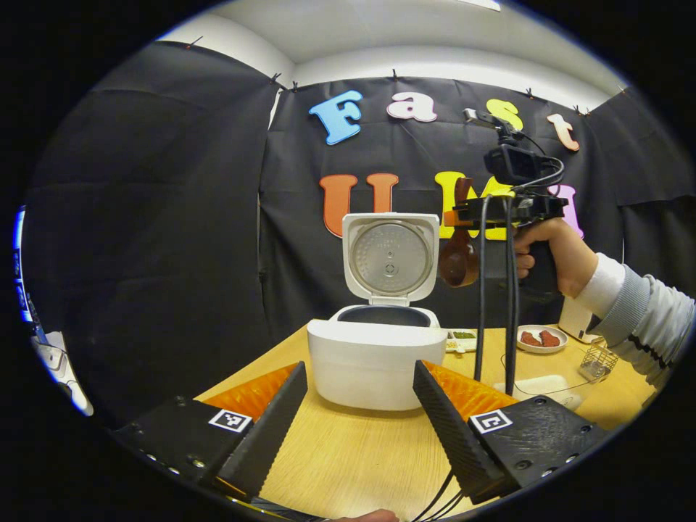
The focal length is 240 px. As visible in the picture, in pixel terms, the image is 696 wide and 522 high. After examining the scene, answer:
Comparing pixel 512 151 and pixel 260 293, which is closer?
pixel 512 151

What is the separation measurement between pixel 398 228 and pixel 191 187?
0.750 meters

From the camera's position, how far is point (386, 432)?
0.261 metres

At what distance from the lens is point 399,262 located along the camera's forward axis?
52.8cm

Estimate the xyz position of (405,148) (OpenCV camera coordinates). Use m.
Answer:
(0.229, -0.539, 0.842)

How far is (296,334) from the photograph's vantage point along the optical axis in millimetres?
687

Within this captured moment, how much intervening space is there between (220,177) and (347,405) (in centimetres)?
94.1

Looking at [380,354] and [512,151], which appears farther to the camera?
[380,354]

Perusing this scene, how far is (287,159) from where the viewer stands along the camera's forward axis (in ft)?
3.069

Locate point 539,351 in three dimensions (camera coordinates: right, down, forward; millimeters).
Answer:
(517, 285, 426)

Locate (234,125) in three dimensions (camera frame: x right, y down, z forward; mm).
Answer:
(-524, -679, 766)

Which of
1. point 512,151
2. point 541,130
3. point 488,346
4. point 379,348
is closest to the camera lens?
point 512,151

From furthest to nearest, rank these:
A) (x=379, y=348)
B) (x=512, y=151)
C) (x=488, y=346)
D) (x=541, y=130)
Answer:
(x=541, y=130) > (x=488, y=346) > (x=379, y=348) > (x=512, y=151)

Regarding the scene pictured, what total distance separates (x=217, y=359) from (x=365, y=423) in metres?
0.729

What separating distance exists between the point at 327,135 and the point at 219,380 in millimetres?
1293

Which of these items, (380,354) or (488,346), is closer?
(380,354)

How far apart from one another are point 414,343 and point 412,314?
0.742 ft

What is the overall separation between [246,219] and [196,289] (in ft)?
1.261

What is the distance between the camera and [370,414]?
31.4 centimetres

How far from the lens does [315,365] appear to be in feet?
1.093

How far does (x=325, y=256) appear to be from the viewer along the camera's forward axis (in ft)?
3.020

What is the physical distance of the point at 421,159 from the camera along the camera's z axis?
2.712 feet

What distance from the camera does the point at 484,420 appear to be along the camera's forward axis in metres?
0.056
